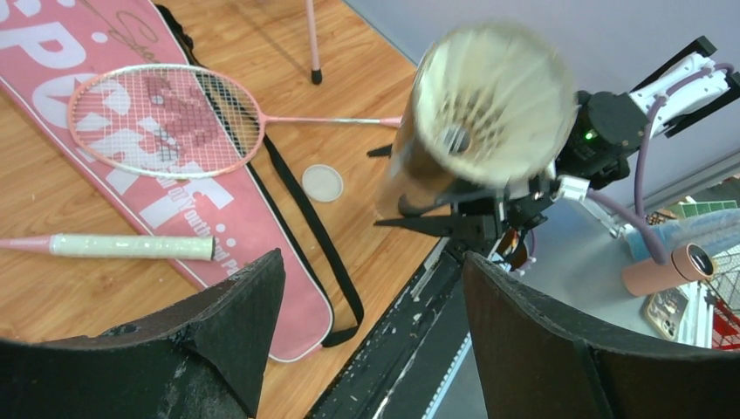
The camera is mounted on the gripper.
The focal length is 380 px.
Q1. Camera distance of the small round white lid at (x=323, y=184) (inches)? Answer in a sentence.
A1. The camera is separated from the small round white lid at (x=323, y=184) by 23.4 in.

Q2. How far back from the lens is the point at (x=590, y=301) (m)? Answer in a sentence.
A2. From where the picture was taken, the point at (x=590, y=301) is about 0.707 m away.

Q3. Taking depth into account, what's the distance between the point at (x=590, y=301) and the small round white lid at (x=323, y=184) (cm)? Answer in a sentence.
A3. Measured point to point, the point at (x=590, y=301) and the small round white lid at (x=323, y=184) are 54.3 cm apart.

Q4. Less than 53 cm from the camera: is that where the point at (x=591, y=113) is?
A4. yes

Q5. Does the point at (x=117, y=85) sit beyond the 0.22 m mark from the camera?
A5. yes

